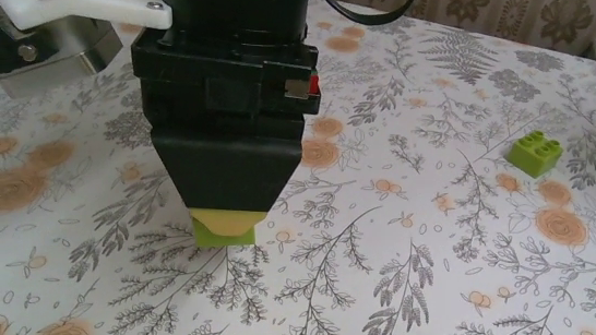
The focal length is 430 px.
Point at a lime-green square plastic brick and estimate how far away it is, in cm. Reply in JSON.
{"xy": [534, 154], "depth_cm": 35.4}
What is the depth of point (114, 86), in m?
0.396
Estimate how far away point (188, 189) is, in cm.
18.1
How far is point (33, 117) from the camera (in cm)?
35.2
